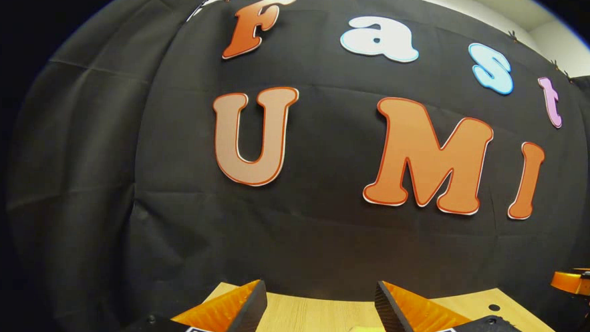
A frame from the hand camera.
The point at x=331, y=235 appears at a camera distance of 56.8 cm.
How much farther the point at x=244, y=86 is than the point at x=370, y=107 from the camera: 10.0 cm.
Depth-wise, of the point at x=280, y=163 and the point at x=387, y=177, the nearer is the point at x=387, y=177.
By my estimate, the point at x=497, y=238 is 42.9 cm from the camera.
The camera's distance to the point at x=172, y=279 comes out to 57.6 cm.
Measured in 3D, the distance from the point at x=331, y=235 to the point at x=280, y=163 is 27.3 cm.
